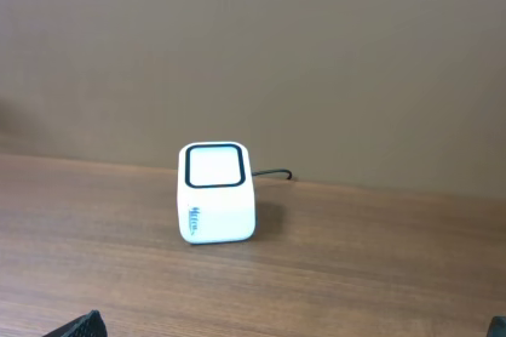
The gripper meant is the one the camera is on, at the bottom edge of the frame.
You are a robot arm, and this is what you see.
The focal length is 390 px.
Q1. Does the white scanner near (x=217, y=199) appear on the left or right relative to the tool tip?
(A) left (B) right
A1. A

Q2. Advance the TCP 80 cm along its approach direction: would it remain short of the white scanner near (x=217, y=199)?
(A) No (B) Yes
A2. A

